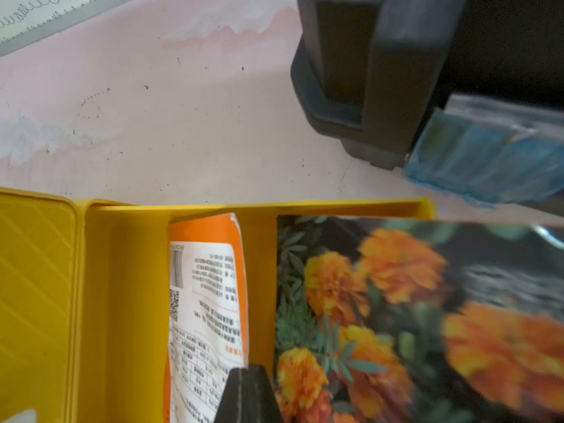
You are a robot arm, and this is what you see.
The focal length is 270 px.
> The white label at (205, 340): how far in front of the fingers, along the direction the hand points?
2.1 centimetres
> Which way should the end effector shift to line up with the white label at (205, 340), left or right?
left
